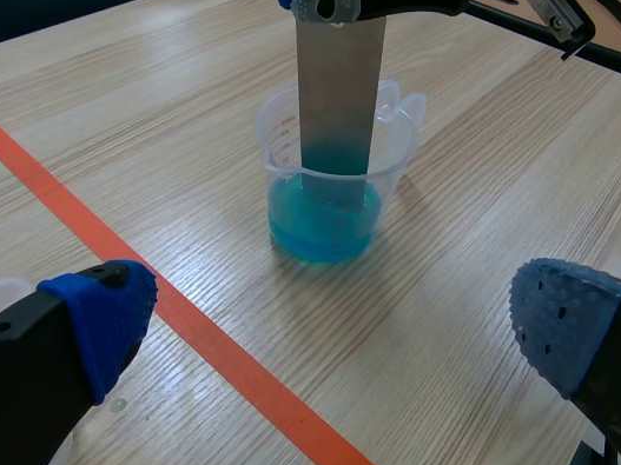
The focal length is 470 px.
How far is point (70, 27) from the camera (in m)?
0.499
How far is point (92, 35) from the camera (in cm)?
49.0
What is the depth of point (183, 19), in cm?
52.6
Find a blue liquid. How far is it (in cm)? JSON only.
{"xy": [321, 230], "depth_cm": 28.4}
